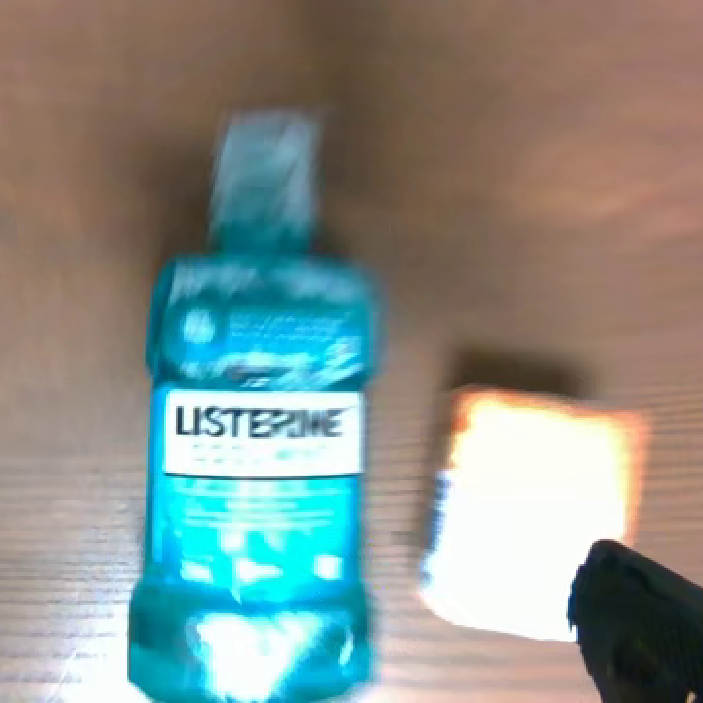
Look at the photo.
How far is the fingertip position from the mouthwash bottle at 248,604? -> The Euclidean distance from the gripper fingertips to the mouthwash bottle at 248,604 is 2.8 inches.
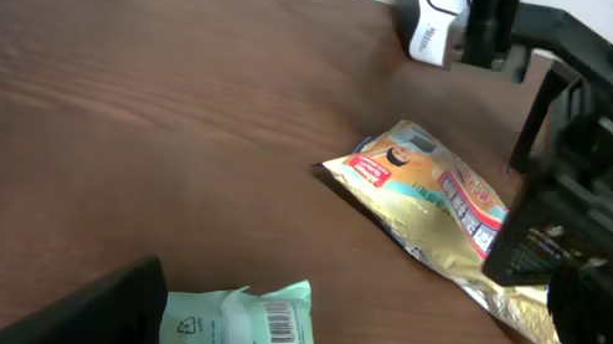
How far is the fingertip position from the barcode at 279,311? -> The Euclidean distance from the gripper fingertips to the barcode at 279,311 is 5.2 inches.
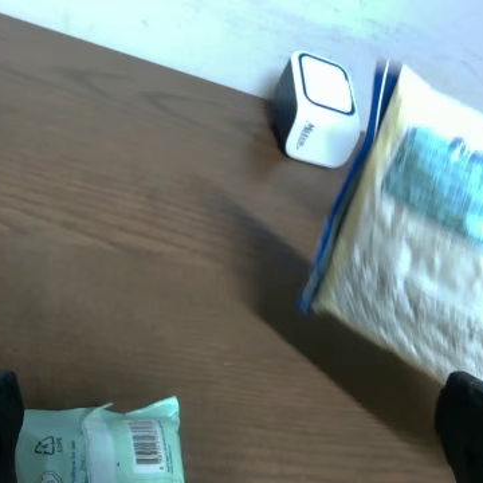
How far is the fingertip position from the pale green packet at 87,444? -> The Euclidean distance from the gripper fingertips to the pale green packet at 87,444 is 4.9 inches.
